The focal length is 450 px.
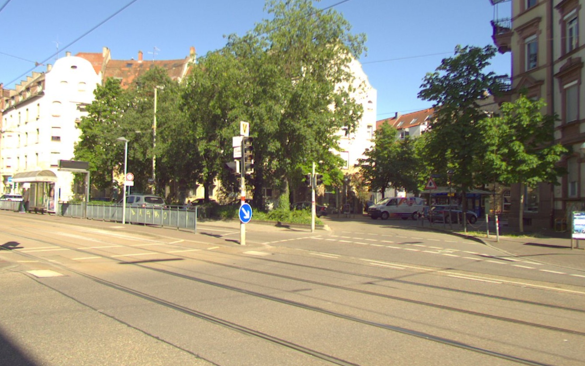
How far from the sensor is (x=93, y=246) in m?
13.9

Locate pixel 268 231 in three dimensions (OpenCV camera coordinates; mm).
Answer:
(-1363, 2551, 24371)

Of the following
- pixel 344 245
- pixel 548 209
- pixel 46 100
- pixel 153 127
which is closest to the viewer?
pixel 344 245

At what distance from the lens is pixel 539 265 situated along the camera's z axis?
43.7 ft

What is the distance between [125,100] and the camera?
39.9 m

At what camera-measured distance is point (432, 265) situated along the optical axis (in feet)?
37.2

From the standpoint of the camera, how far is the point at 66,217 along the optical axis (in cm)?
2567

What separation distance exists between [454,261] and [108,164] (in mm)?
34807

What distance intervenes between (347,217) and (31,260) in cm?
3565

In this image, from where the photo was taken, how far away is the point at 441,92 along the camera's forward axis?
95.4ft

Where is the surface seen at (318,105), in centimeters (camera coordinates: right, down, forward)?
(136, -418, 2494)

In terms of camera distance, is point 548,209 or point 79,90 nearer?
point 548,209

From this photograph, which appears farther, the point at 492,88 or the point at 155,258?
the point at 492,88

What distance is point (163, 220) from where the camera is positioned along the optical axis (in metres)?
18.6

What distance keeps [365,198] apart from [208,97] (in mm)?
32281

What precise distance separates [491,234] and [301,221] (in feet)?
31.2

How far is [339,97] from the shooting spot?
2808 centimetres

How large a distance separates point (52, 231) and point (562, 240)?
73.5 ft

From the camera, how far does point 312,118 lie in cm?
2399

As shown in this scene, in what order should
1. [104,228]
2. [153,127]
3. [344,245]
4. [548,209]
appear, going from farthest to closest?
[153,127], [548,209], [104,228], [344,245]

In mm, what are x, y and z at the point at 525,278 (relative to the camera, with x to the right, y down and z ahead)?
(4800, 1930, 10047)

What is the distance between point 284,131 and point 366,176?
23.4m

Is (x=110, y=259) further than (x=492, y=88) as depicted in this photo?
No
